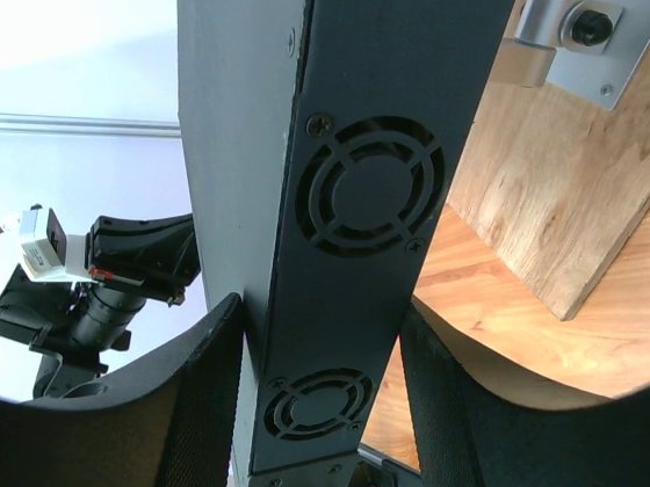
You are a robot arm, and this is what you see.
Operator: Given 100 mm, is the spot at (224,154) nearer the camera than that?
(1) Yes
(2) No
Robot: 2
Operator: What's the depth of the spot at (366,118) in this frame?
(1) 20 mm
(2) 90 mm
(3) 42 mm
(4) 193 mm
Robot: 2
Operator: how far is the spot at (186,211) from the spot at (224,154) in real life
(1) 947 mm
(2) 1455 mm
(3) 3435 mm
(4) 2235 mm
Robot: 1
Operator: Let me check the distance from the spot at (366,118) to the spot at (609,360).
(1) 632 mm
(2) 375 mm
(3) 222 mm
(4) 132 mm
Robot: 2
